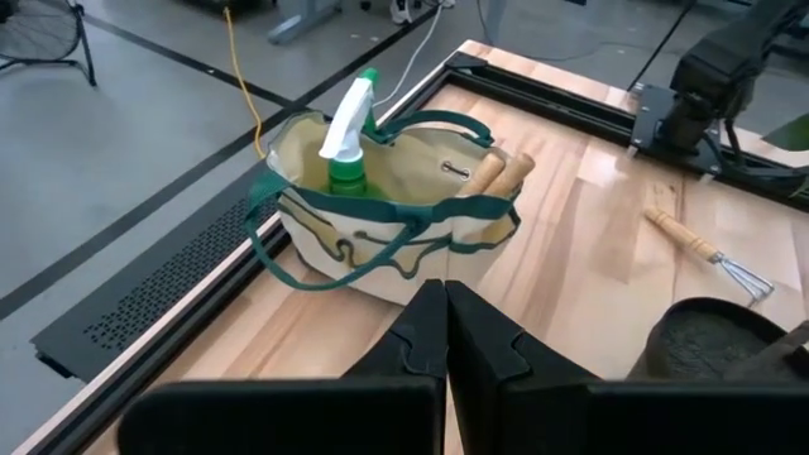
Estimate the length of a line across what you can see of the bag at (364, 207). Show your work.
True size ≈ 19.1 cm
Edges: (249, 209), (512, 206)
Size in pixels = √((512 − 249)² + (209 − 206)²) = 263 px
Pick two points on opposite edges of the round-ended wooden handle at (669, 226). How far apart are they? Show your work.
True size ≈ 9.3 cm
Edges: (646, 209), (713, 257)
Size in pixels = √((713 − 646)² + (257 − 209)²) = 82 px
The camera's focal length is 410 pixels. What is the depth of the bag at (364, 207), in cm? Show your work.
Depth = focal length × true size ÷ size in pixels = 410 × 19.1 ÷ 263 = 29.8 cm
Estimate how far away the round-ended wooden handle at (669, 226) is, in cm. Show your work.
Depth = focal length × true size ÷ size in pixels = 410 × 9.3 ÷ 82 = 46.5 cm
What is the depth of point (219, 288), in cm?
37.7
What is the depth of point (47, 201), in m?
1.492
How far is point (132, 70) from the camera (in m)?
2.101
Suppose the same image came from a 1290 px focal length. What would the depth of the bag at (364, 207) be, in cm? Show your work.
Depth = focal length × true size ÷ size in pixels = 1290 × 19.1 ÷ 263 = 93.7 cm
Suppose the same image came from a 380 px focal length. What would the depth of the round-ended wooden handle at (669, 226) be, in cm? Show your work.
Depth = focal length × true size ÷ size in pixels = 380 × 9.3 ÷ 82 = 43.1 cm
